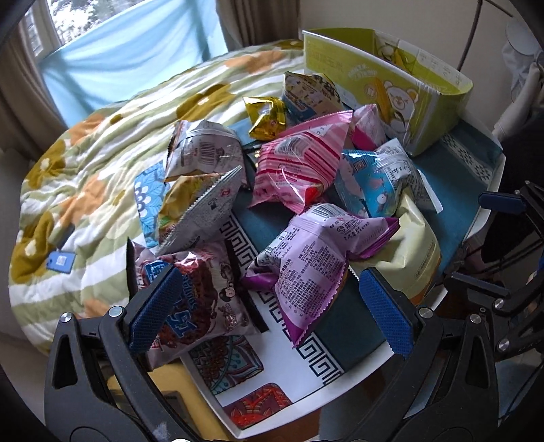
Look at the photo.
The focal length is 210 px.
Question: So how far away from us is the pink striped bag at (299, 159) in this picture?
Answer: 20.1 cm.

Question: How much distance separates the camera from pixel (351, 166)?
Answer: 22.6 cm.

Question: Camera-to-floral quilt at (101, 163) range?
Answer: 66.2 cm.

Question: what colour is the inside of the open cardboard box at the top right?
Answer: yellow-green

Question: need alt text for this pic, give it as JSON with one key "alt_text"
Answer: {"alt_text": "Wrist camera view of a black gripper over a small table piled with shiny snack bags and an open box, beside a bed with a patterned cover"}

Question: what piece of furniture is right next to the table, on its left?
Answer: a bed

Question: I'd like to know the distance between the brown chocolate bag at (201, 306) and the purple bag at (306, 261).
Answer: 9.9 cm.

